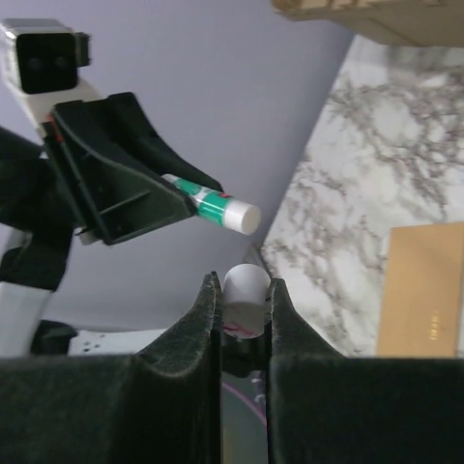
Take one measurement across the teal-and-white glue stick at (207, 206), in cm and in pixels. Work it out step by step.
Actual size ≈ 1.7 cm
Opposite edges: (203, 217), (214, 190)
Size in the image = √((214 − 203)² + (217 − 190)²) = 29 px
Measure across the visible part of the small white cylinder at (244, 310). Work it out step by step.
Actual size ≈ 2.8 cm
Opposite edges: (242, 338), (248, 263)
Size in the image = √((248 − 242)² + (338 − 263)²) = 75 px
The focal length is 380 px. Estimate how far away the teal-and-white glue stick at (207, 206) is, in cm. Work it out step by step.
Distance from the camera = focal length × actual size / size in the image = 380 × 1.7 / 29 = 22.3 cm
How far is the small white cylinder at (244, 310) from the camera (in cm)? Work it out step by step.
Distance from the camera = focal length × actual size / size in the image = 380 × 2.8 / 75 = 14.2 cm
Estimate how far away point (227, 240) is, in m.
0.860
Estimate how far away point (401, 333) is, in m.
0.438
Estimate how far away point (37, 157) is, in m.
0.310
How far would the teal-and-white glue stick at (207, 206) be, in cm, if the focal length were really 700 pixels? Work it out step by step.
Distance from the camera = focal length × actual size / size in the image = 700 × 1.7 / 29 = 41.0 cm
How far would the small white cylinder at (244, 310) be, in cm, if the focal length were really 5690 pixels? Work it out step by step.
Distance from the camera = focal length × actual size / size in the image = 5690 × 2.8 / 75 = 212.4 cm
